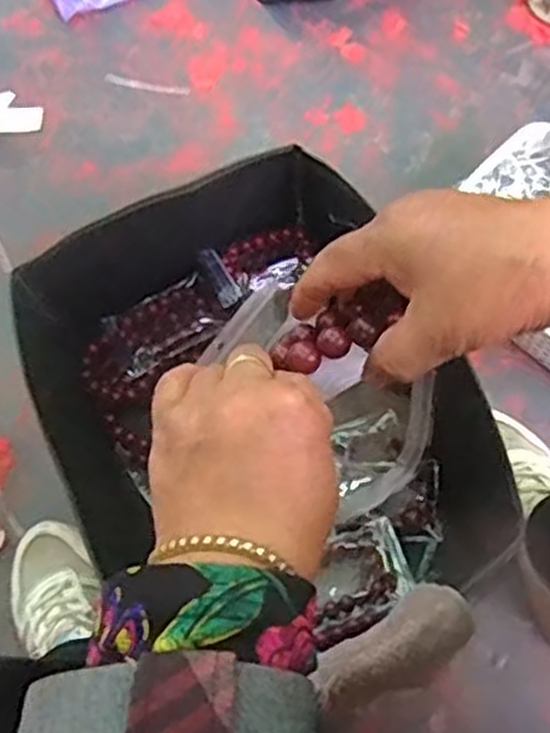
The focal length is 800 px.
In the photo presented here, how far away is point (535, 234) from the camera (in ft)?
0.948

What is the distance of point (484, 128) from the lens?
3.173 ft

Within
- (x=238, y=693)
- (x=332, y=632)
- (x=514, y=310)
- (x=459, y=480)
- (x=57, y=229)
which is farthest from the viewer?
(x=57, y=229)

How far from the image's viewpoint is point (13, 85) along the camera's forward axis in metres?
1.025

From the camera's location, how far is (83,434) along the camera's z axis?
29.00 inches

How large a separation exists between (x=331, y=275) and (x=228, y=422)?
8.5 centimetres

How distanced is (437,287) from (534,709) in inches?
22.35

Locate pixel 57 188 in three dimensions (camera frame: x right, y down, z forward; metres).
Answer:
(-0.259, -0.211, 0.962)

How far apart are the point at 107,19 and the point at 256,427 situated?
92.0 cm

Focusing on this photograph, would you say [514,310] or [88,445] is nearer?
[514,310]

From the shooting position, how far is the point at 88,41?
3.424 feet

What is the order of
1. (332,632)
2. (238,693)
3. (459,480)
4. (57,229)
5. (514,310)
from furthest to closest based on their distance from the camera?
(57,229) > (459,480) > (332,632) > (514,310) > (238,693)

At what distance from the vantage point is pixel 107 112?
0.992 m

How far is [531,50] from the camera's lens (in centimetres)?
100.4

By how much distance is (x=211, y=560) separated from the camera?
0.288m

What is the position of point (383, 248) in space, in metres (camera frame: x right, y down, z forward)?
(0.043, -0.047, 0.318)

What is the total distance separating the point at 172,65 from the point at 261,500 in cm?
85.1

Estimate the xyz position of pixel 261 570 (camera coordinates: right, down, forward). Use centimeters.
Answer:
(-0.5, 7.2, 28.5)

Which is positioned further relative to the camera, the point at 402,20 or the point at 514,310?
the point at 402,20

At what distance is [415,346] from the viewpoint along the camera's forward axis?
0.318 metres

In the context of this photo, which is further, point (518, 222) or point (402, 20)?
point (402, 20)

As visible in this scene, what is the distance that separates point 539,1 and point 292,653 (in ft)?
3.180

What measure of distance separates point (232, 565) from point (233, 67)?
85.7 centimetres
